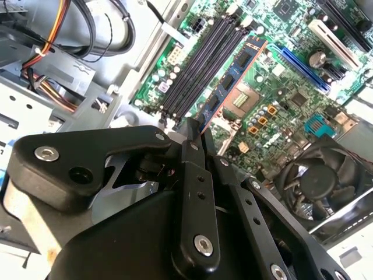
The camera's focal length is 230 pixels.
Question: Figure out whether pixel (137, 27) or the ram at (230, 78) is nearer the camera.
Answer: The ram at (230, 78).

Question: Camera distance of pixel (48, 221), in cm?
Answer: 6.1cm.

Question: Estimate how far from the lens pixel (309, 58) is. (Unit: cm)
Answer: 28.5cm.

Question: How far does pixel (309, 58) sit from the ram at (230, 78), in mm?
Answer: 201mm.

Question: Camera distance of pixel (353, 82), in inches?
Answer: 12.0in.

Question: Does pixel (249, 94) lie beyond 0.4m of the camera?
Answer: No.

